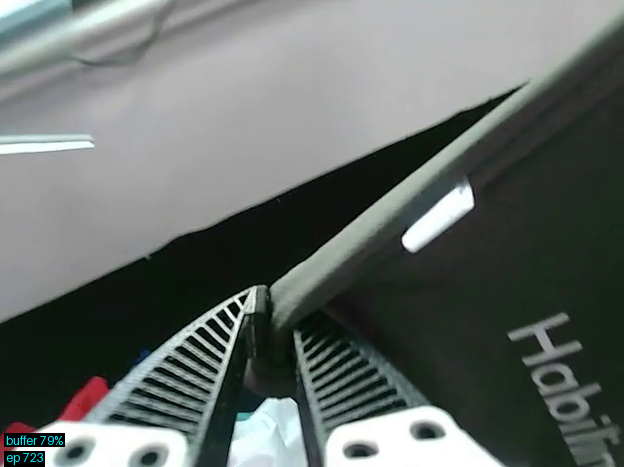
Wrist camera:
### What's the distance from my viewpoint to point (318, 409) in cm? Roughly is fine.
approx. 9 centimetres

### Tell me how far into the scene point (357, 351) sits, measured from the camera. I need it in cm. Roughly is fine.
approx. 10 centimetres

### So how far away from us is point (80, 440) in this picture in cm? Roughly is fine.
approx. 7 centimetres

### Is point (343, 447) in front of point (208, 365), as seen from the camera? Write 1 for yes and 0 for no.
1

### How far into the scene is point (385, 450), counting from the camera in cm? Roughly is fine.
approx. 7 centimetres

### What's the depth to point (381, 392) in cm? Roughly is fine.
approx. 9 centimetres

